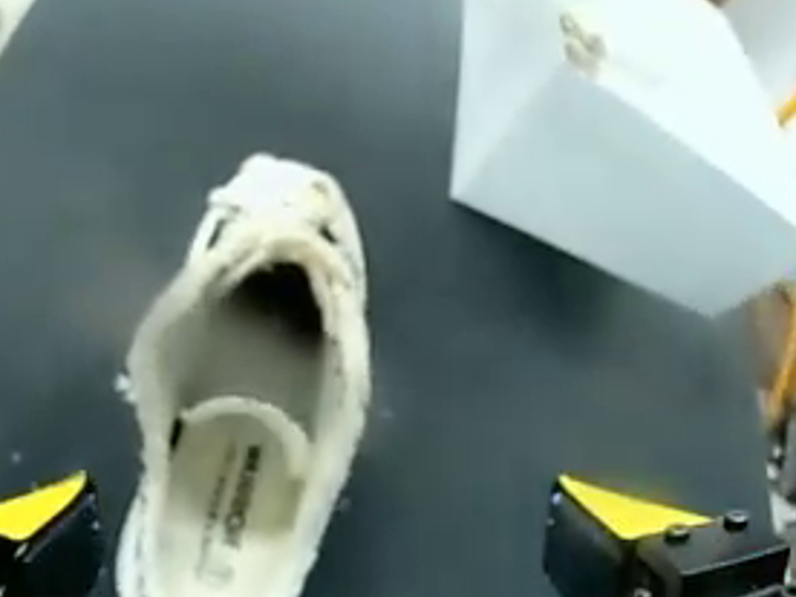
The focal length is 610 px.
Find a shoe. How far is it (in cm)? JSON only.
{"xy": [249, 240], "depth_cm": 26.5}
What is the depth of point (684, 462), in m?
0.401
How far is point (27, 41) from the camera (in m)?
0.381
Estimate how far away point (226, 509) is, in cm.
26.0
